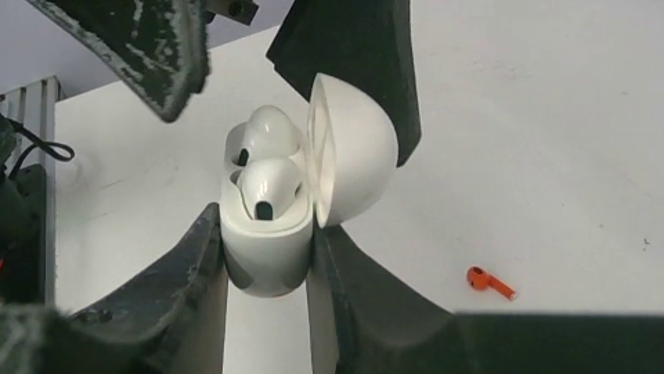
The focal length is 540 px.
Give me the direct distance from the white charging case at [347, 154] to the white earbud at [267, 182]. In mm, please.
19 millimetres
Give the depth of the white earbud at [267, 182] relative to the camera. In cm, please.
11.5 centimetres
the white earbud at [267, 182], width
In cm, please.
1.2 centimetres
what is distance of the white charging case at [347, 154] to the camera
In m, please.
0.108 metres
